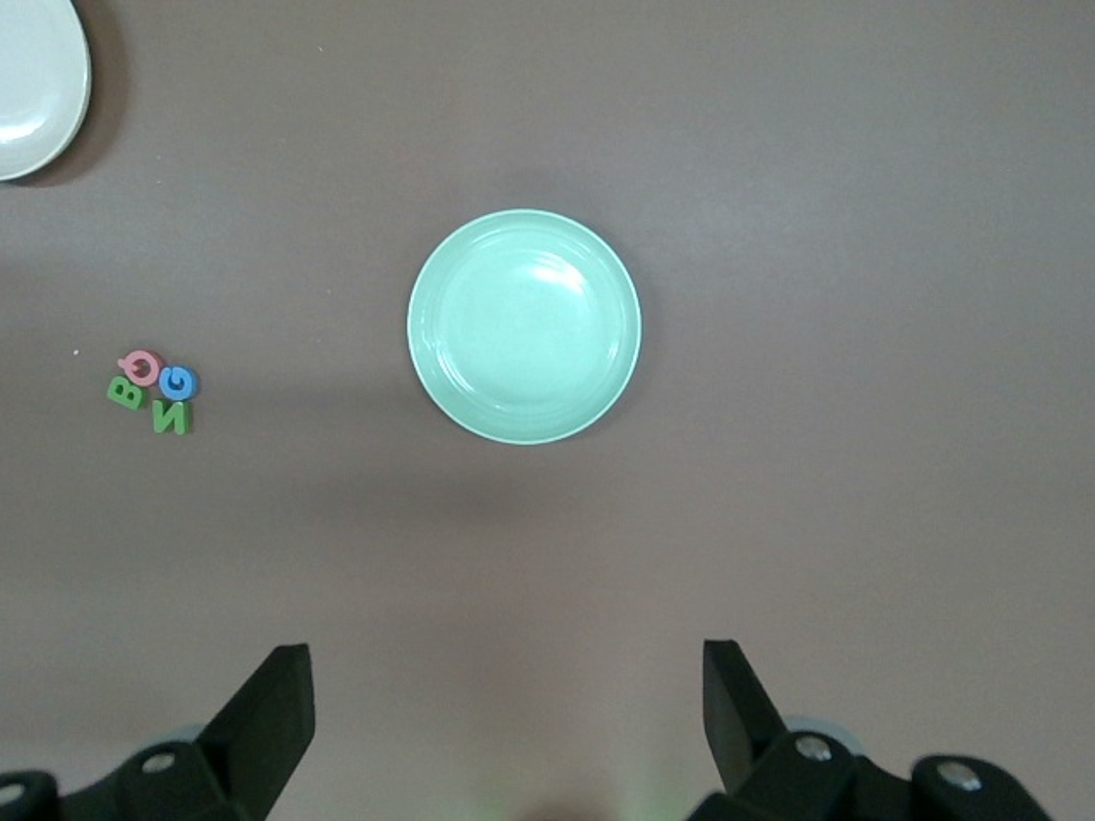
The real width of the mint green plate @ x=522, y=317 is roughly 199 millimetres.
